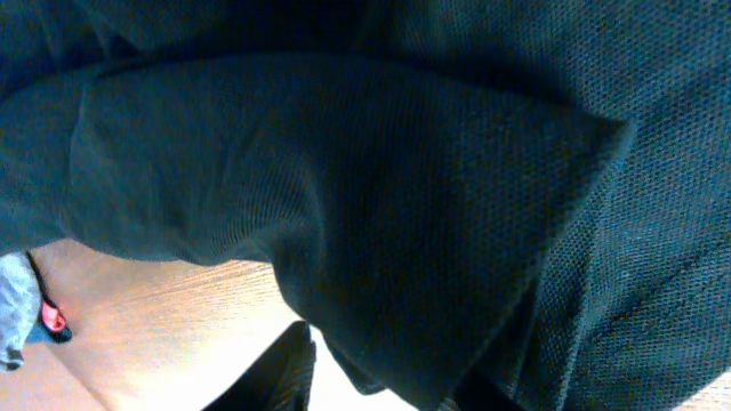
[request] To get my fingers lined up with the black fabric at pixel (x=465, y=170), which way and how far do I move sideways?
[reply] 1.8 cm right
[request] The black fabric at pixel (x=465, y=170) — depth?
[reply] 6.5 cm
